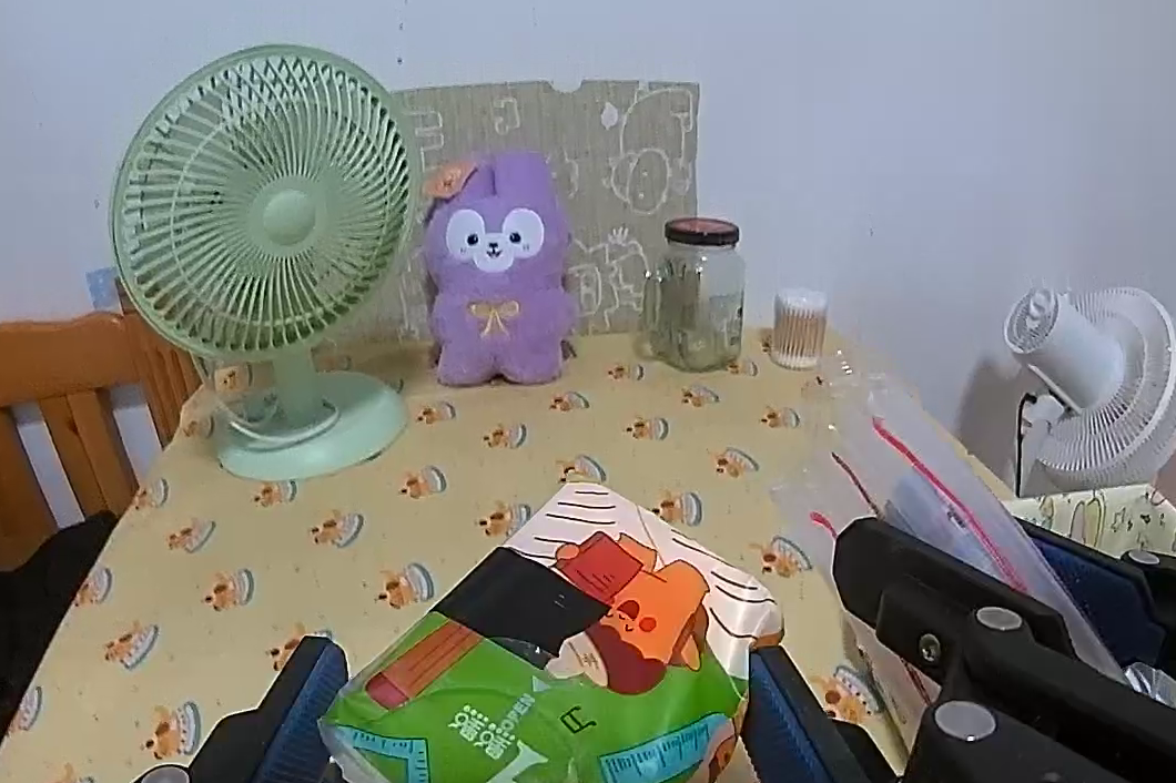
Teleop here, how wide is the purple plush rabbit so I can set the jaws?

~12.6 cm

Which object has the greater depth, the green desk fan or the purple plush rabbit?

the purple plush rabbit

